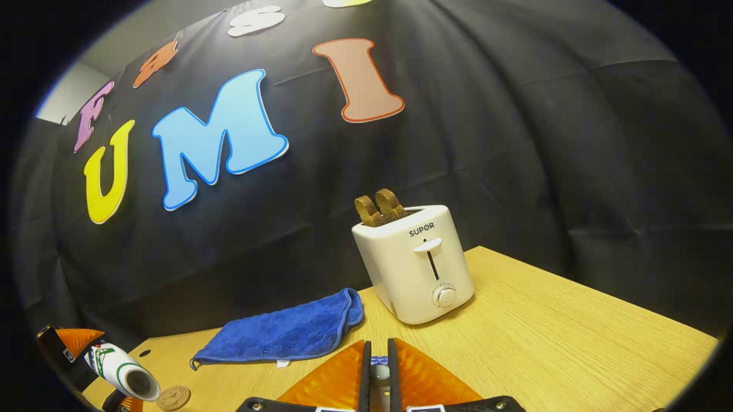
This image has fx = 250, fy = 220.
What depth does the camera see the spot at (379, 88) at in inches? Digits only.

23

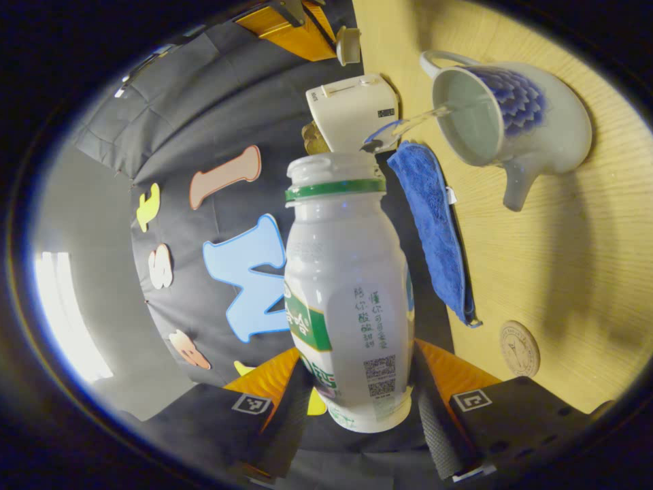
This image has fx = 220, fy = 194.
What depth does the camera see the blue cloth at (431, 231) at in inches? Digits only.

14

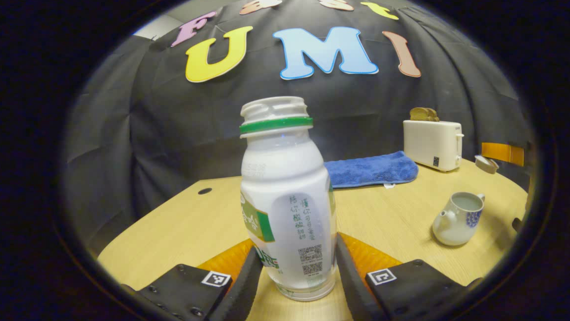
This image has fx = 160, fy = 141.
What depth does the camera see the spot at (320, 139) at in inches? Digits only.

21

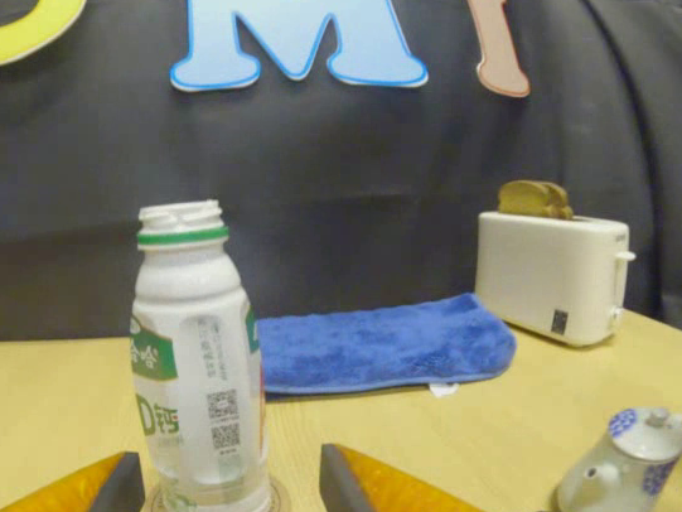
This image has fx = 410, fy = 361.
What depth does the camera see the wooden table at (6, 426) at in inches? Digits only.

9

